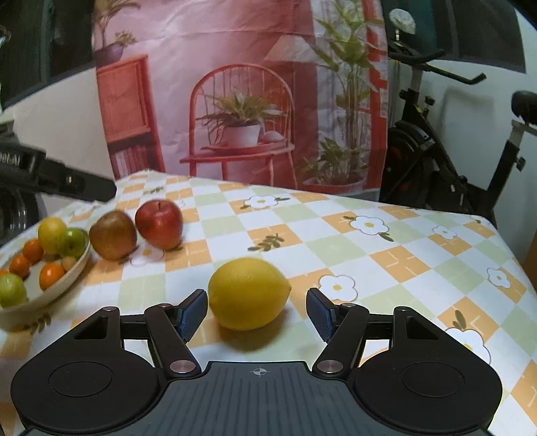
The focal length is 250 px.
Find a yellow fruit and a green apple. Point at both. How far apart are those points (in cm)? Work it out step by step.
Yellow fruit: pixel (248, 291), depth: about 14.6 cm
Green apple: pixel (71, 242), depth: about 27.0 cm
Offset across the image: about 24.6 cm
Depth offset = 27.0 - 14.6 = 12.4 cm
Total distance = sqrt(offset across the image^2 + depth offset^2) = sqrt(24.6^2 + 12.4^2) = 27.5 cm
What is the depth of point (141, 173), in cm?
66.6
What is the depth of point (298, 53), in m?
0.789
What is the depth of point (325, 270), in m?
0.253
